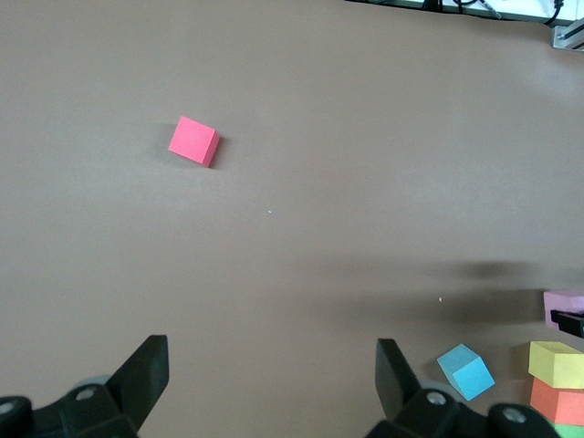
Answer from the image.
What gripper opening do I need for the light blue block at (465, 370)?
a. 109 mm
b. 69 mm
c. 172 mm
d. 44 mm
b

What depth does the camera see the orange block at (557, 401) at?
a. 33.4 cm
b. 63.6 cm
b

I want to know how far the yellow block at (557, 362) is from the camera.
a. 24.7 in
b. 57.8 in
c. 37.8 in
a

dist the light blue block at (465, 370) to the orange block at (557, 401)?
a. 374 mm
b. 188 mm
b

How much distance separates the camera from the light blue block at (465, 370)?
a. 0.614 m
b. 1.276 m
a

